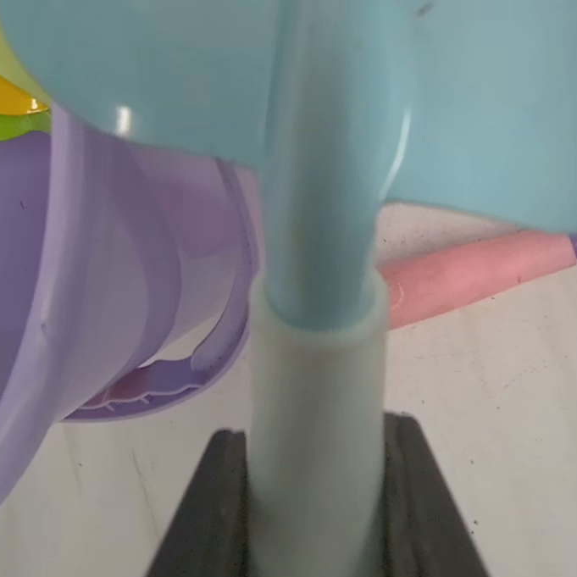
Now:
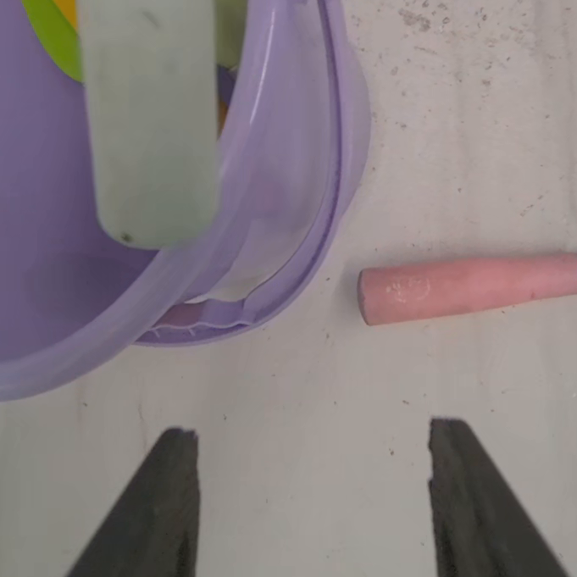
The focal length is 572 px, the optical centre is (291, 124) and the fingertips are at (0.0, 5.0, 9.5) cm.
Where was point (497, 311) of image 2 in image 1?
[485, 301]
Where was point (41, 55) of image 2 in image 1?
out of view
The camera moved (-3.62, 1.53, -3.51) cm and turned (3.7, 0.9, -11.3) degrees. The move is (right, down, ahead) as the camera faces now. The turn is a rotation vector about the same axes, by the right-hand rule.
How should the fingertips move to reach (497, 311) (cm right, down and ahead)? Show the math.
Same point in image 1: (485, 301)
Lens distortion: small
With the camera's turn undone = (485, 301) rotated by (-3.7, -0.9, 11.3) degrees = (437, 376)
Disparity in y = 376 - 311 = 65 px
Pixels from centre = 376 - 124 = 252 px
Depth = (focal length · move down - pixels from centre · move ahead) / disparity = (572 · 1.53 - 252 · (-3.51)) / 65 = (875.16 - (-884.52)) / 65 = 1759.68 / 65 = 27.1 cm
Right of the camera ≈ 9.7 cm
Down from the camera ≈ 8.3 cm
Offset = (right, down, depth) - fingertips = (9.7, 8.3, 27.1) - (0.0, 5.0, 9.5) = (9.7, 3.3, 17.6) cm
Would closing now pinch that exact spot? no
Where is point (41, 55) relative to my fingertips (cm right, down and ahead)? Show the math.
Same point in image 1: out of view, so can't triangulate
Depth ≈ 26.1 cm
Right of the camera ≈ -11.5 cm
Down from the camera ≈ -3.0 cm
Offset = (right, down, depth) - fingertips = (-11.5, -3.0, 26.1) - (0.0, 5.0, 9.5) = (-11.5, -8.0, 16.6) cm
Would closing now pinch that exact spot? no
